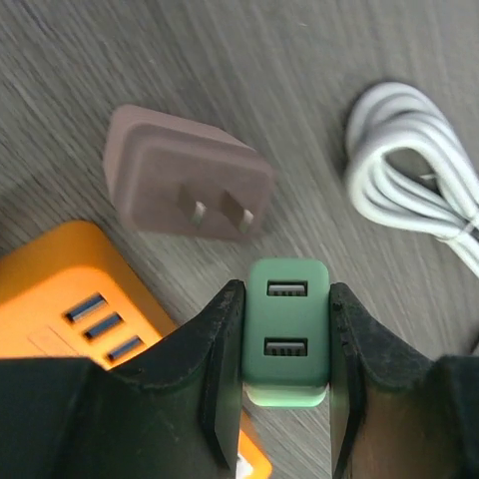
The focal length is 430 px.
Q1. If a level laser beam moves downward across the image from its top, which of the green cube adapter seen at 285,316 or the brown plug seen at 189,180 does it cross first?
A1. the brown plug

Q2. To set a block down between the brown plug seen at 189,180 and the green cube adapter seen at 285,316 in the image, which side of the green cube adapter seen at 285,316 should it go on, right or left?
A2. left

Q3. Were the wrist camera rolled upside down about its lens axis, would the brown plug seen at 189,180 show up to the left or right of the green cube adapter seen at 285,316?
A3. right

